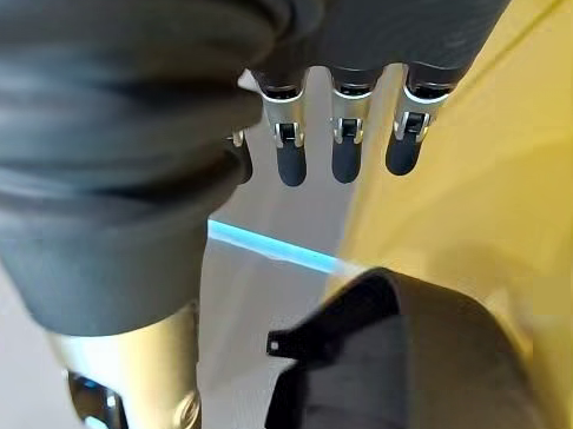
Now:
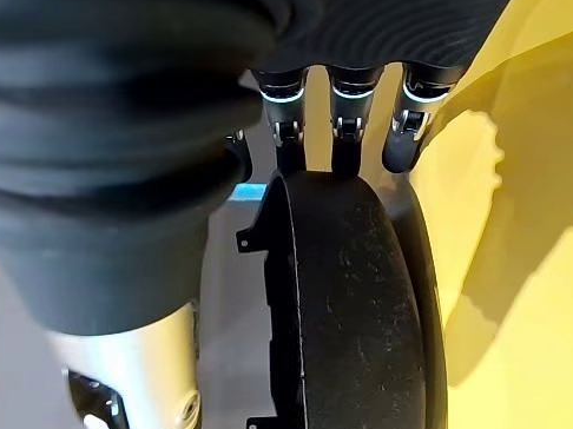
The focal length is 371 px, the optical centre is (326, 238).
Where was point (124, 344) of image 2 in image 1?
on the gripper
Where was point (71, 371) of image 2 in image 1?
on the gripper
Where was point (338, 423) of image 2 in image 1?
out of view
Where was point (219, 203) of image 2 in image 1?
on the gripper
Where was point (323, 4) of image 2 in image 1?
on the gripper
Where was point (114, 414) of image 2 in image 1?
on the gripper
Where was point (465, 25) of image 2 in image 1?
on the gripper
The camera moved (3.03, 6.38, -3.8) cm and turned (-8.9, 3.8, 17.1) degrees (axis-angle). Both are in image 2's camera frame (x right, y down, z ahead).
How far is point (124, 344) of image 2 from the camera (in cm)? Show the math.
In image 1: it moves with the camera, so can't triangulate
Depth ≈ 8.0 cm
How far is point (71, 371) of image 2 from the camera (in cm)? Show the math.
In image 1: it moves with the camera, so can't triangulate
Depth ≈ 8.5 cm
